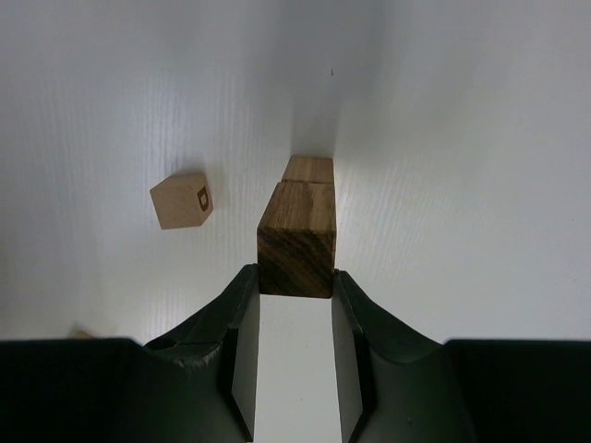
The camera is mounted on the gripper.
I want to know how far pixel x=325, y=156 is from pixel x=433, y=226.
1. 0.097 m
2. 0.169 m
1. 0.097 m

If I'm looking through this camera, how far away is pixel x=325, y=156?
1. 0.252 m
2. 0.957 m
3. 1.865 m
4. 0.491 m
1. 0.252 m

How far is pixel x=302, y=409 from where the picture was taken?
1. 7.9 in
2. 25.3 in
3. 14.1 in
3. 14.1 in

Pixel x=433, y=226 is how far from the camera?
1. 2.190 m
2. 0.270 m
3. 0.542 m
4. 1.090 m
2. 0.270 m

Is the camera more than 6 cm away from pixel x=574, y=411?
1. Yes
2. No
2. No

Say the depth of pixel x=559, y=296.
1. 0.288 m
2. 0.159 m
1. 0.288 m

